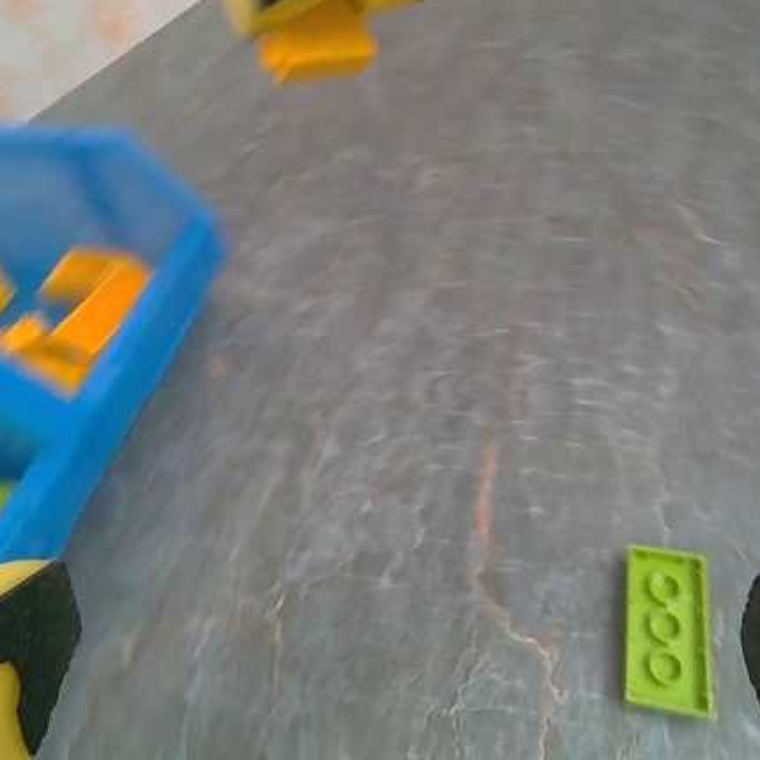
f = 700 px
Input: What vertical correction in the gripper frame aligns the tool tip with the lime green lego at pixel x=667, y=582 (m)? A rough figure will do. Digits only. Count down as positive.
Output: 0.15
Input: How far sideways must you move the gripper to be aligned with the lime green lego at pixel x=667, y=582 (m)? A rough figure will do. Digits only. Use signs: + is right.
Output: 0.11
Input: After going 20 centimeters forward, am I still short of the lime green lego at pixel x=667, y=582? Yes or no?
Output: no
